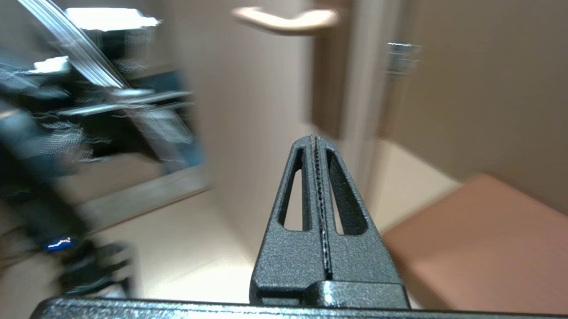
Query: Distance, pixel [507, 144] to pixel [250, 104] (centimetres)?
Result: About 68.1 centimetres, straight-line.
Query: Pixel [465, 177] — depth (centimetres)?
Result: About 89.4 centimetres.
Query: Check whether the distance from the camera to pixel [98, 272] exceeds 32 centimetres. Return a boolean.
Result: True
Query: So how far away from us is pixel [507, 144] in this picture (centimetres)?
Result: 75.1 centimetres, roughly.
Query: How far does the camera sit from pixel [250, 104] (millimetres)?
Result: Somewhere near 647 millimetres.
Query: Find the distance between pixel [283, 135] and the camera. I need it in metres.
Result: That's 0.569 metres.
